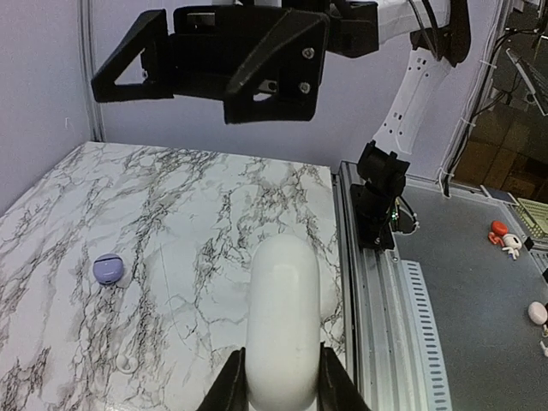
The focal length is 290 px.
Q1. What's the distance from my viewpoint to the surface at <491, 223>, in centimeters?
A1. 61.0

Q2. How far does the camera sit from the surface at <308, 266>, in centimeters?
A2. 9.8

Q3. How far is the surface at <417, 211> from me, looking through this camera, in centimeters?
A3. 60.3

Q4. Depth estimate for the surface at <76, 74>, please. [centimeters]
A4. 59.4

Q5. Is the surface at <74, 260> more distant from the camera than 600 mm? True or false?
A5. False

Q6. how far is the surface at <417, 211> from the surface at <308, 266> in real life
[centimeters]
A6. 58.8

